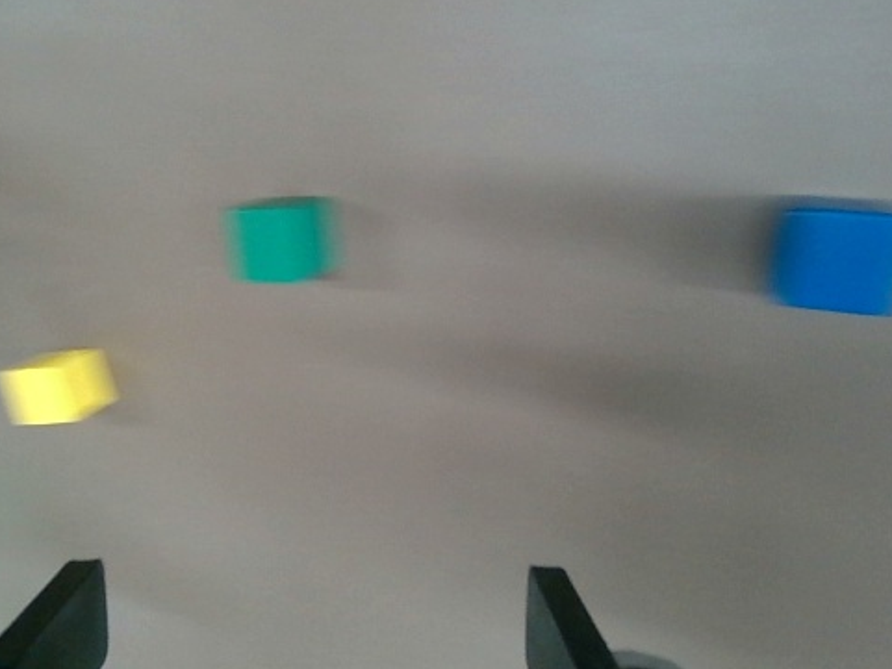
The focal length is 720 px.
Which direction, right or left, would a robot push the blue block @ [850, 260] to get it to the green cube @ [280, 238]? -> left
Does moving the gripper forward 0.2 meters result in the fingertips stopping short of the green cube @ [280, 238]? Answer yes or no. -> yes
